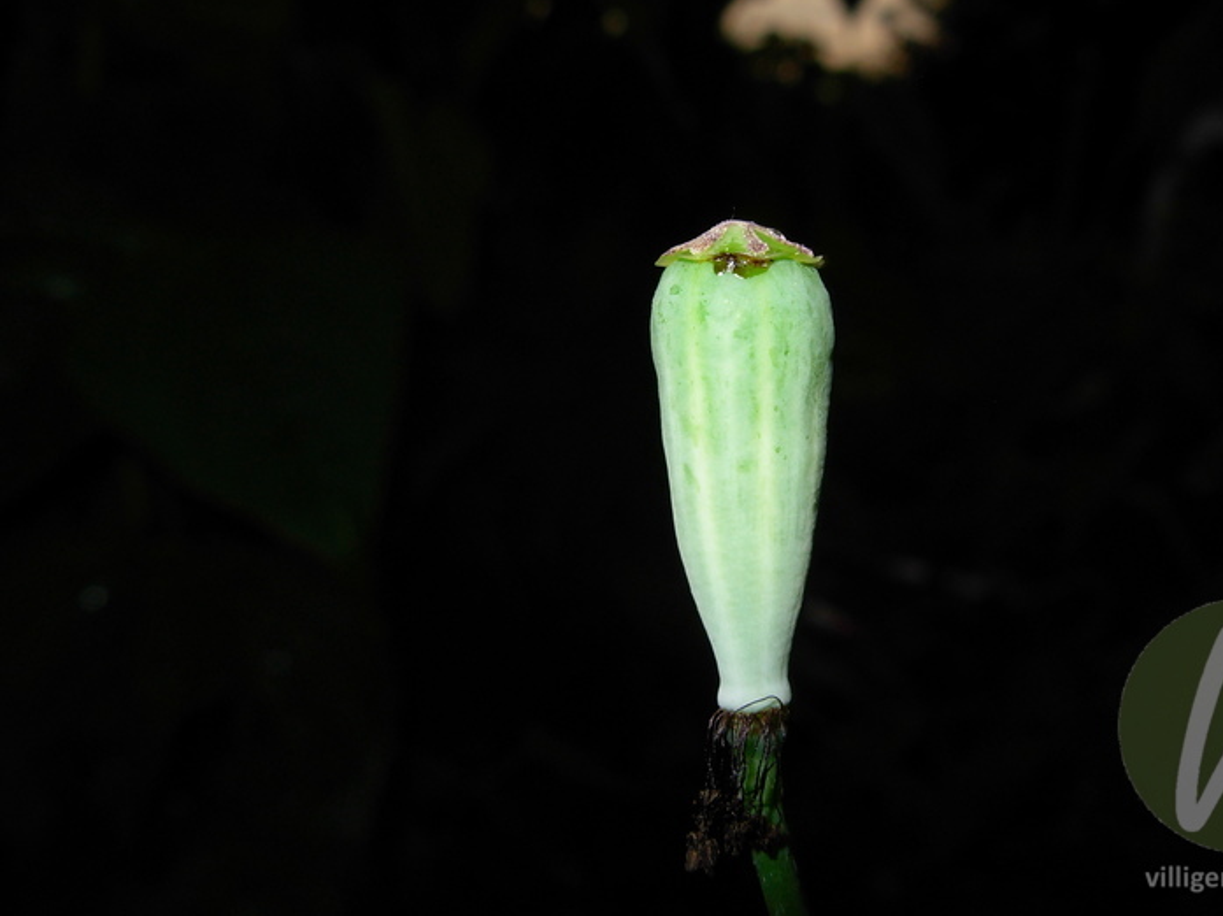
(1) What distance separates the dark brown debris on stem at column 739, row 788 from the green seed pod at column 744, row 439?
Solution: 1.5 centimeters
(2) Compute the depth of the dark brown debris on stem at column 739, row 788 in camera coordinates.
Solution: 7.9 centimeters
(3) How far is it from the surface at column 736, row 318 over to the surface at column 739, row 716?
Solution: 1.6 centimeters
(4) Could you estimate how far the green seed pod at column 744, row 439 is from the camera?
Solution: 7.8 centimeters
(5) How far back from the lens is the surface at column 730, row 395?
Solution: 7.7 centimeters
